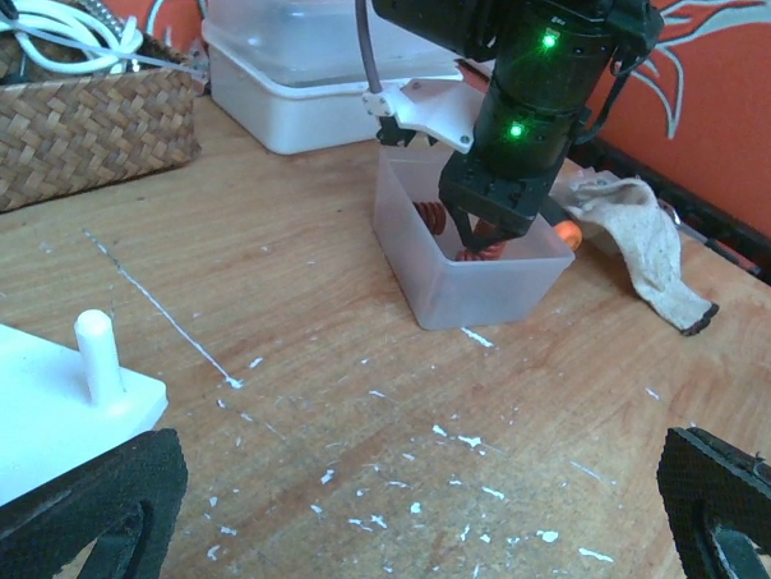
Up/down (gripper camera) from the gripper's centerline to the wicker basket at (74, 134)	Up.
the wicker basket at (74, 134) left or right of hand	Left.
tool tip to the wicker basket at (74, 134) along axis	27.4 cm.
